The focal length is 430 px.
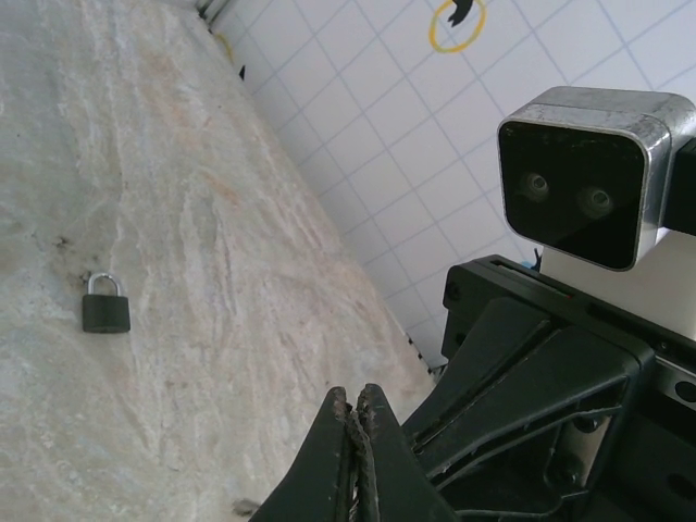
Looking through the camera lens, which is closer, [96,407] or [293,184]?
[96,407]

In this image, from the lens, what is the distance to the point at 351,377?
0.52m

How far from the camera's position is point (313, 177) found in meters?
0.75

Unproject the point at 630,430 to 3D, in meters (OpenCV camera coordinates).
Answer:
(0.085, 0.050, 0.127)

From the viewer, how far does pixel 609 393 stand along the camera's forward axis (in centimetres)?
11.3

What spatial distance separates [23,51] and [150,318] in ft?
0.91

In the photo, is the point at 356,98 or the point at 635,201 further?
the point at 356,98

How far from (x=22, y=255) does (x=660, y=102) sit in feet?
1.23

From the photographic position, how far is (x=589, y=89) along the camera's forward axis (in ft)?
0.39

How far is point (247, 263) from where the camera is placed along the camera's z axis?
1.577ft

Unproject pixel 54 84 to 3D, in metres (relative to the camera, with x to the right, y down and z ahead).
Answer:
(-0.276, -0.169, 0.398)

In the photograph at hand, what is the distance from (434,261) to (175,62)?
0.47 m

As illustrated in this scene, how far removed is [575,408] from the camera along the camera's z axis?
11.1cm

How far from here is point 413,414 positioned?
0.11 meters

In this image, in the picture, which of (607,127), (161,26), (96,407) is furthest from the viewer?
(161,26)

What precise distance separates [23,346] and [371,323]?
1.376 ft

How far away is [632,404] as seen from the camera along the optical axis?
0.12 metres

